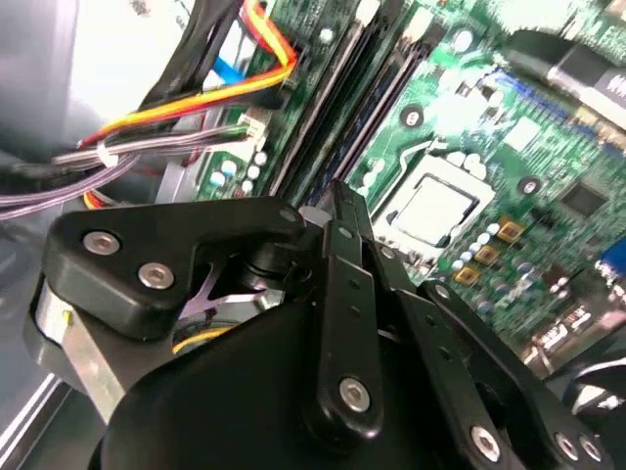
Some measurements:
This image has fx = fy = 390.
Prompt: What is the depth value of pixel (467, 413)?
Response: approximately 7.1 cm

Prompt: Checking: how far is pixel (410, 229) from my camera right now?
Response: approximately 21.7 cm

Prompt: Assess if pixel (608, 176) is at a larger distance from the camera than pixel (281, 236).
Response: yes

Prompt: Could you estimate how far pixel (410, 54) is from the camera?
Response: approximately 16.4 cm

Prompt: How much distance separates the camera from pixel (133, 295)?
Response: approximately 6.9 cm

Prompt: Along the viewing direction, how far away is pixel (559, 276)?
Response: approximately 23.2 cm

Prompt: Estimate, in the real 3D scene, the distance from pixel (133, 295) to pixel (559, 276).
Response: approximately 24.5 cm

